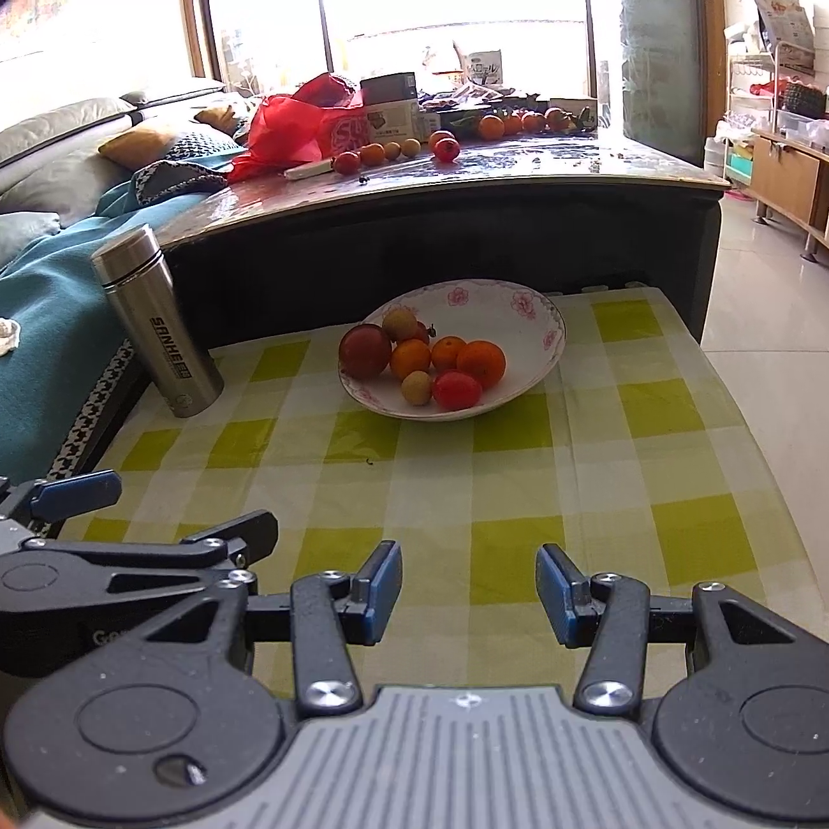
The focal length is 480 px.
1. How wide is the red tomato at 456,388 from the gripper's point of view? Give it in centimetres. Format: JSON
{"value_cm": 3.4}
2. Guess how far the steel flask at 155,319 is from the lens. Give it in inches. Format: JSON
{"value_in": 13.4}
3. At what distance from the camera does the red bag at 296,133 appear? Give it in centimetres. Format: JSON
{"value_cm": 56.4}
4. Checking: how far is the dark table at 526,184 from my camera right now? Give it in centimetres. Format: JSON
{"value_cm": 36.5}
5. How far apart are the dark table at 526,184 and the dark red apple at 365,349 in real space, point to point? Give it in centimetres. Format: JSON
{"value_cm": 19.9}
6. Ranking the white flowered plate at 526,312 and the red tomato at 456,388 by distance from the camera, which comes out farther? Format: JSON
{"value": "white flowered plate"}
